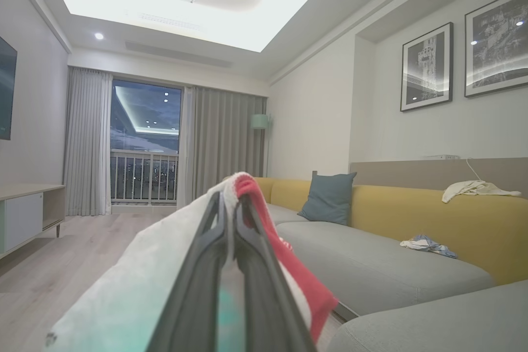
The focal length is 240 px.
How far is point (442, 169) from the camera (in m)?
1.46
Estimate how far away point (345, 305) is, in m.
1.10
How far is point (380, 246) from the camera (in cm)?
122.5
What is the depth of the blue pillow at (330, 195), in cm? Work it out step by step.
Real span ≈ 35.8 cm
Edges: (309, 192), (351, 199)
Span in the image = sqrt((351 - 309)^2 + (199 - 192)^2) = 43 px
Distance = focal length * real span / span in the image = 240 * 35.8 / 43 = 199.8 cm
